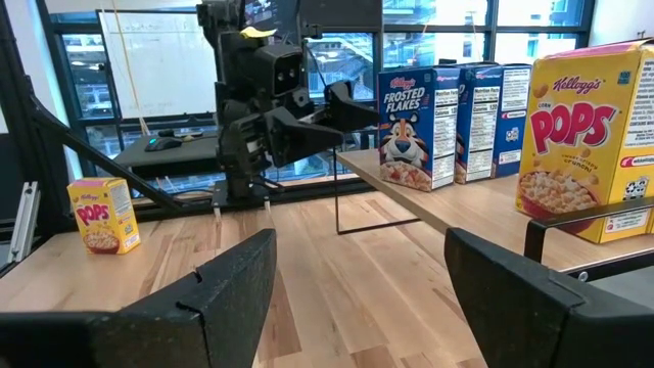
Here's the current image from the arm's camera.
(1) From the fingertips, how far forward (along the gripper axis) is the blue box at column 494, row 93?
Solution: Around 25.3 centimeters
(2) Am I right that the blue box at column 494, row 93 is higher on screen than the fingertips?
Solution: Yes
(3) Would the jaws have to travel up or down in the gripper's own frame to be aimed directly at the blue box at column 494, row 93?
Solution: Up
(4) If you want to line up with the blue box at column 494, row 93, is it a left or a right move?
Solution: Right
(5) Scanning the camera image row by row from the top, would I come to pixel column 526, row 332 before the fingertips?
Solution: No
